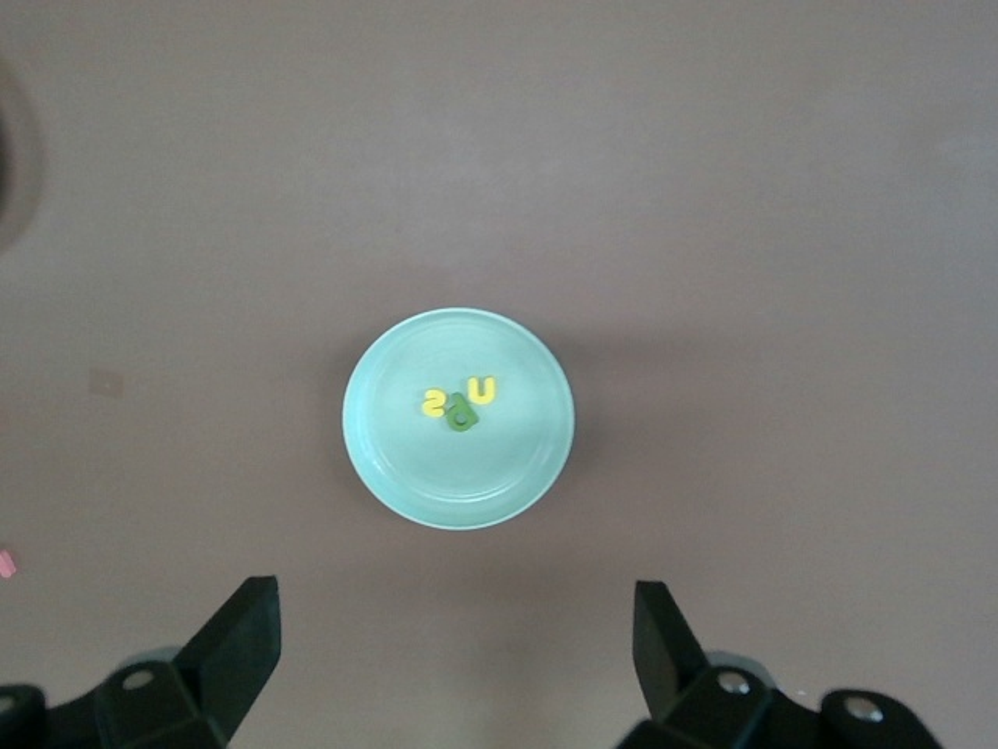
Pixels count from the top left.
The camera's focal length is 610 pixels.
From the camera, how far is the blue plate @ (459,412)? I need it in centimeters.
It's about 53.9 cm away.
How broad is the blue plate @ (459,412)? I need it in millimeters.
roughly 198 mm
